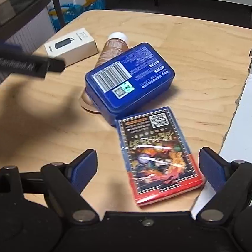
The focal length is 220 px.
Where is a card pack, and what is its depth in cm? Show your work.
Pixel: (159, 158)
Edges: (125, 164), (187, 145)
Size in the image = √((187 − 125)² + (164 − 145)²) = 65 px
Real size ≈ 5.8 cm
Distance = focal length × real size ÷ size in the image = 220 × 5.8 ÷ 65 = 19.6 cm
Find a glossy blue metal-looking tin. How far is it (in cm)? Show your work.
Pixel: (129, 79)
Edges: (94, 105), (161, 56)
Size in the image = √((161 − 94)² + (105 − 56)²) = 83 px
Real size ≈ 9.3 cm
Distance = focal length × real size ÷ size in the image = 220 × 9.3 ÷ 83 = 24.7 cm
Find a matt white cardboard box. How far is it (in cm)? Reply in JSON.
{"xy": [71, 48], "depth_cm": 31.1}
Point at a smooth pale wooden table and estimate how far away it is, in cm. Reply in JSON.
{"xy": [205, 46], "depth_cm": 33.0}
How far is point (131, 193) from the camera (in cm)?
18.4
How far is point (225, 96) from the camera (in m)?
0.255
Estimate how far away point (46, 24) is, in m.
0.602
